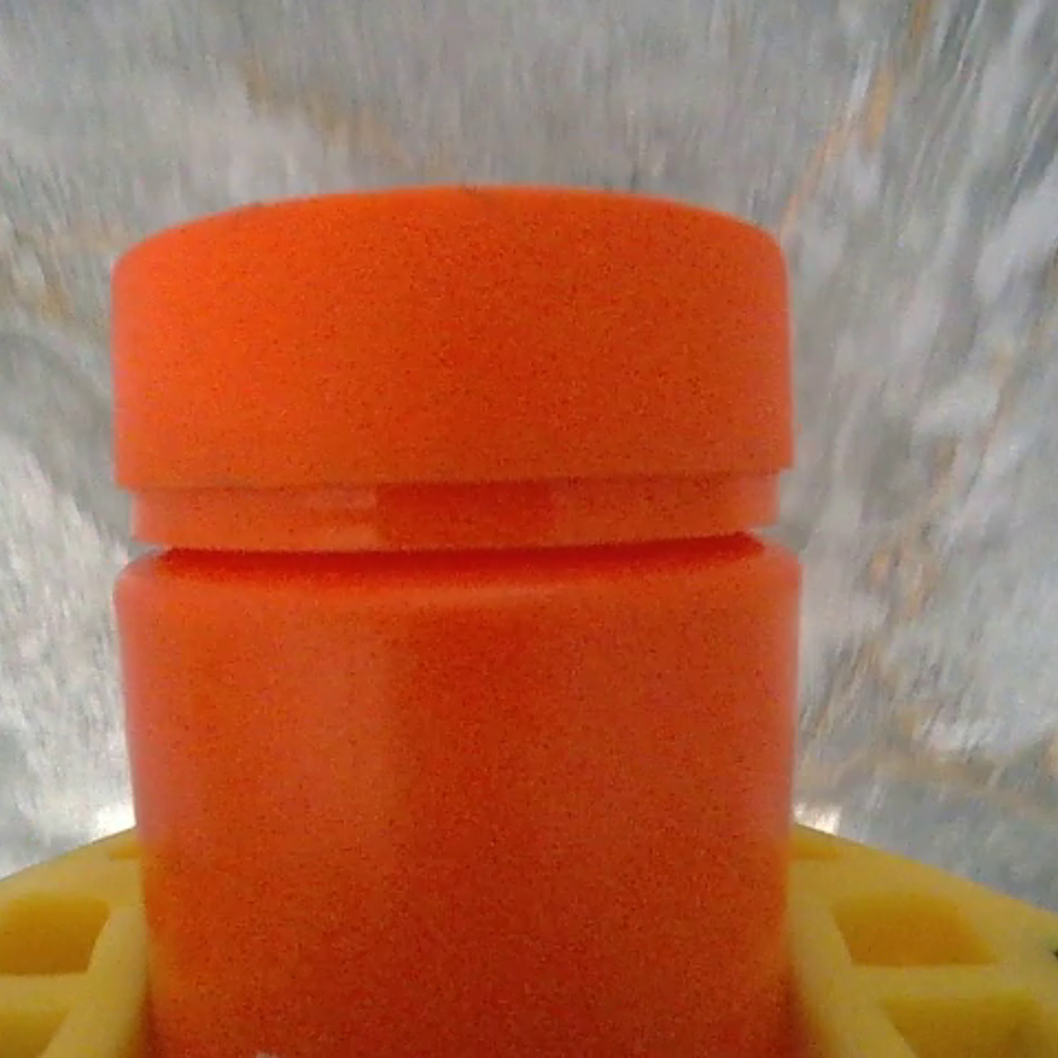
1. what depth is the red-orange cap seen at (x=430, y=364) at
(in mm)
Approx. 45mm
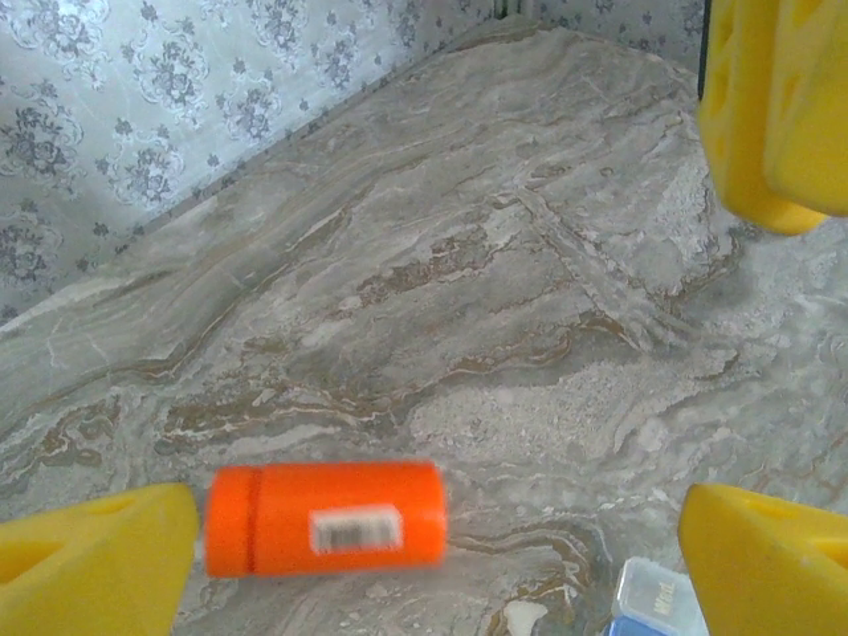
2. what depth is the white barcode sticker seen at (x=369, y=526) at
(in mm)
Approx. 241mm
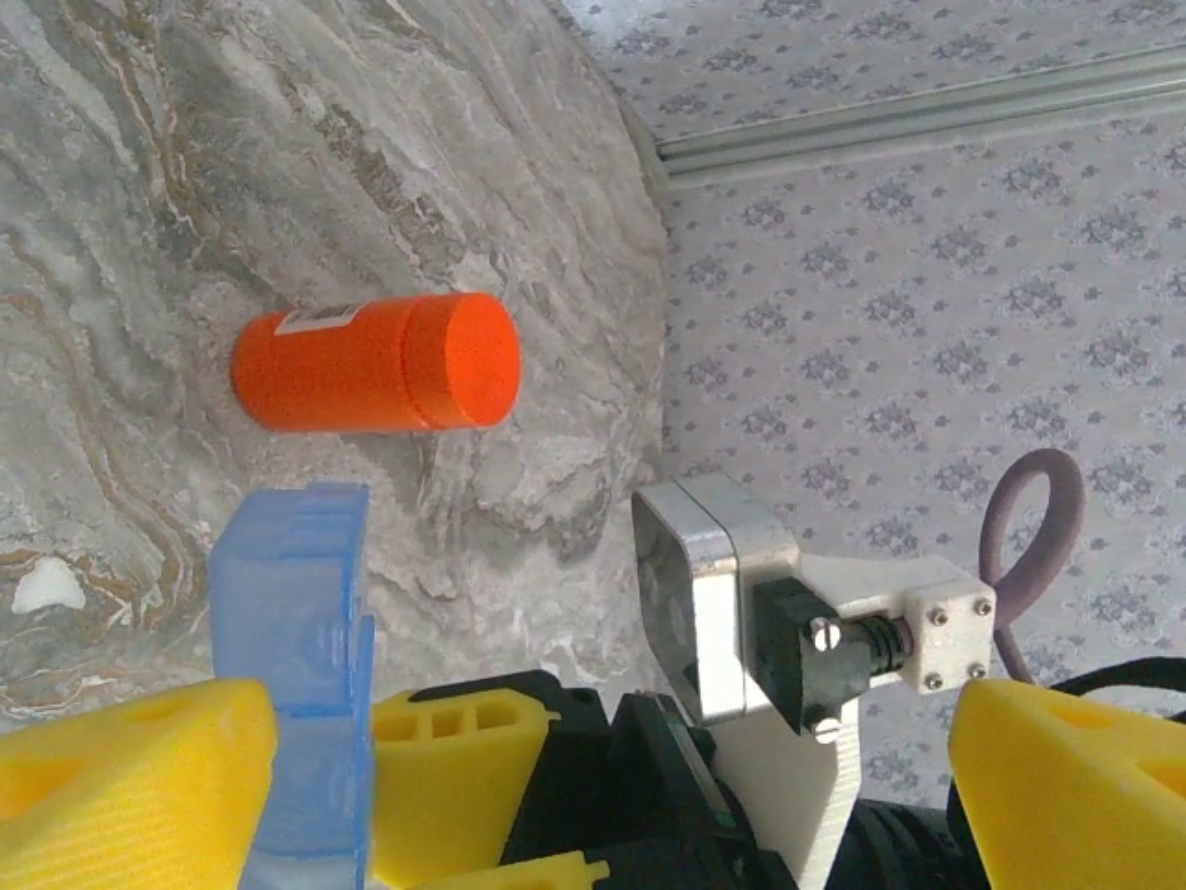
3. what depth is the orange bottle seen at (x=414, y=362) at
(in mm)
Approx. 258mm
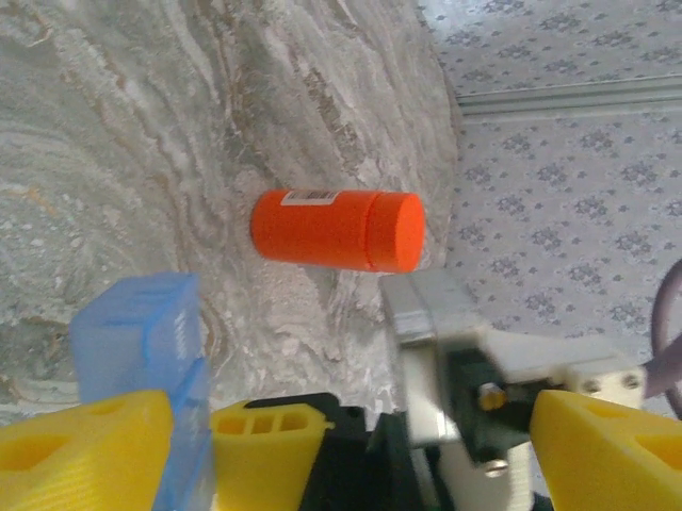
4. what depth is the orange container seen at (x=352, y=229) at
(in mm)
Approx. 252mm
